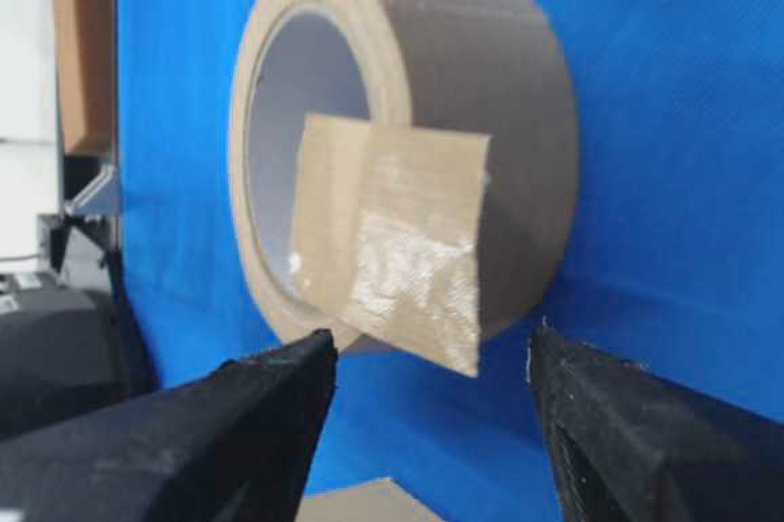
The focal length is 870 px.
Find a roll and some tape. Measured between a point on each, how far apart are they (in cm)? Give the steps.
Roll: at (516, 151), depth ≈ 19.8 cm
Tape: at (395, 237), depth ≈ 19.2 cm
Difference across the image ≈ 3.4 cm
Depth difference = 19.8 - 19.2 = 0.6 cm
Distance = sqrt(difference across the image^2 + depth difference^2) = sqrt(3.4^2 + 0.6^2) = 3.5 cm
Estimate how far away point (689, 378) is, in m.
0.185
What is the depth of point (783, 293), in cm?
16.5
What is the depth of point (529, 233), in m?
0.208
